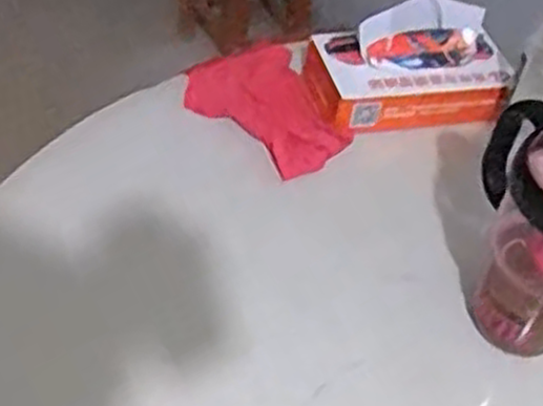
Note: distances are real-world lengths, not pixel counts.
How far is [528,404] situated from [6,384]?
415mm

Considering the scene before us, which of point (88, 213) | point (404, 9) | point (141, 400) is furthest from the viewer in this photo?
point (404, 9)

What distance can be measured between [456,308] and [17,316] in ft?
1.228

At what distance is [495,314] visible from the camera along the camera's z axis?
64.6 centimetres

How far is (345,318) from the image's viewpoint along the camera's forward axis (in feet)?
2.239

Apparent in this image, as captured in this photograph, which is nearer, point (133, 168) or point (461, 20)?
point (133, 168)

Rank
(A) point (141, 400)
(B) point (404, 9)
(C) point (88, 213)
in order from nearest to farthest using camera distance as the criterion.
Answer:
1. (A) point (141, 400)
2. (C) point (88, 213)
3. (B) point (404, 9)

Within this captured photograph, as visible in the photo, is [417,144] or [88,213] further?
[417,144]

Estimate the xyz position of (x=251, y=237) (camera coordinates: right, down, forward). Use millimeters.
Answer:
(-18, 32, 732)

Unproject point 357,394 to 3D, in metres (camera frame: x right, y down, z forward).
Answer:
(0.069, 0.154, 0.644)

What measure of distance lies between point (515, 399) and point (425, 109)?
0.319 meters

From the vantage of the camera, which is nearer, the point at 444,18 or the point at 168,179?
the point at 168,179

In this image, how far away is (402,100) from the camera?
0.824 metres

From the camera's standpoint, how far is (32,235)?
2.341 feet

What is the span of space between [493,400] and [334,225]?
20.9 cm

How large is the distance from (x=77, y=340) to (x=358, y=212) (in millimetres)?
282

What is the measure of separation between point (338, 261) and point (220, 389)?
0.163 metres

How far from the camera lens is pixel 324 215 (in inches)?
29.82

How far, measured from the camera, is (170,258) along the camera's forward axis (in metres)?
0.713

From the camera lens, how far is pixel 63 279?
0.695 m

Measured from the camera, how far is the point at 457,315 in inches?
27.49

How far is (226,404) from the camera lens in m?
0.632

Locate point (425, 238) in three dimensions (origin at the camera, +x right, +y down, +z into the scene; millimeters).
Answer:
(142, 33, 748)
